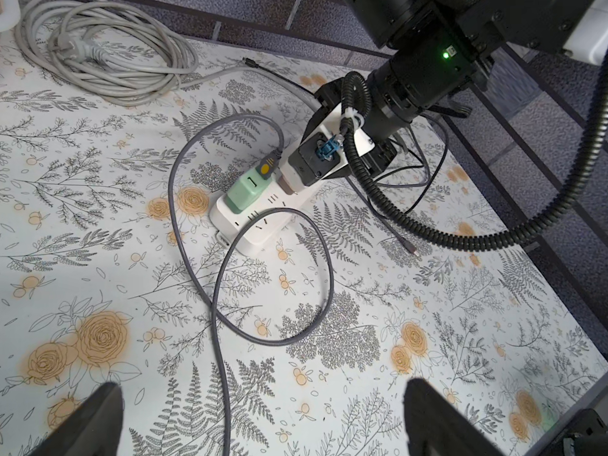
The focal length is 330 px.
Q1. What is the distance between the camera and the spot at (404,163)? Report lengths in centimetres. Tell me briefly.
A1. Looks like 67.5 cm.

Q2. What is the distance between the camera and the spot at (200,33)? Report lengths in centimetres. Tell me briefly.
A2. Looks like 59.5 cm.

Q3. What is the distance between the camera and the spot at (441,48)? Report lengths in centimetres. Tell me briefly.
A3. Looks like 27.5 cm.

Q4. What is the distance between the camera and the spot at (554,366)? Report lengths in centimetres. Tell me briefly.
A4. Looks like 57.1 cm.

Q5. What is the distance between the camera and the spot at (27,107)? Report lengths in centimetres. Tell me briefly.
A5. Looks like 33.5 cm.

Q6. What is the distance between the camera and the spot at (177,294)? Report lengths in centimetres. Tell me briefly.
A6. Looks like 32.5 cm.

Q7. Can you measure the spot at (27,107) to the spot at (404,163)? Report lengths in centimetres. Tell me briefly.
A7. roughly 61.2 cm

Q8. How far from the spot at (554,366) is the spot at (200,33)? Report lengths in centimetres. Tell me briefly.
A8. Around 78.9 cm, point to point.

